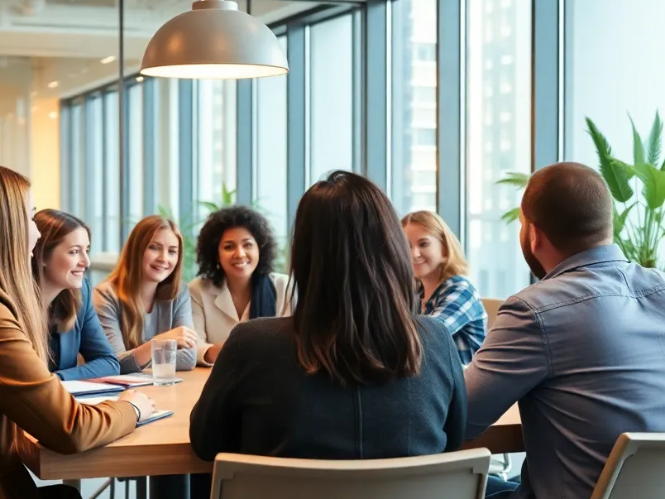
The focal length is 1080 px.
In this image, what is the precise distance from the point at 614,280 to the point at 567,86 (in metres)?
3.98

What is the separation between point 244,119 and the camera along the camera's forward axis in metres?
7.81

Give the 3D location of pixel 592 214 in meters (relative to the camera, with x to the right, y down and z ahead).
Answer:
(0.54, -0.07, 2.25)

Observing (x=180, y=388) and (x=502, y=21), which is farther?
(x=502, y=21)

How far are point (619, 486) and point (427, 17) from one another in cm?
561

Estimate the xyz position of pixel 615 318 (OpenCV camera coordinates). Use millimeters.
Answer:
(552, 134, 2118)

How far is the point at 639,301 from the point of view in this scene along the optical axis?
2.18 meters

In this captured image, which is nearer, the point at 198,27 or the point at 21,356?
the point at 21,356

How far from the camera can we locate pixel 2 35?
22.7 ft

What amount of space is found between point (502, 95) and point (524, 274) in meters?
1.07

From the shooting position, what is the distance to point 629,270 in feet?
7.33

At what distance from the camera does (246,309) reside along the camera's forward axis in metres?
4.16

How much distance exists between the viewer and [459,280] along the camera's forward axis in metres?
3.82

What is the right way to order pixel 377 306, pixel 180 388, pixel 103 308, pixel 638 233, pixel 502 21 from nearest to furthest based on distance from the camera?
pixel 377 306 → pixel 180 388 → pixel 103 308 → pixel 638 233 → pixel 502 21

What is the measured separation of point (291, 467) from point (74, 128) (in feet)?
19.5

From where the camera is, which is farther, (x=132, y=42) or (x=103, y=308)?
(x=132, y=42)

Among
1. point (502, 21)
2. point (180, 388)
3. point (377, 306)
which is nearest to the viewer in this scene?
point (377, 306)

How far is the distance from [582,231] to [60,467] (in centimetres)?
115

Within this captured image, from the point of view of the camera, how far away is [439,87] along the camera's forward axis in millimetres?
6865

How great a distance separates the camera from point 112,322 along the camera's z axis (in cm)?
380

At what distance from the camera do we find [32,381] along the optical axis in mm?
1973

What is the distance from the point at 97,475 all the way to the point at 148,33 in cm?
561

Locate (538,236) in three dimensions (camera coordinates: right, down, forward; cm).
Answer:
(44, -3, 232)
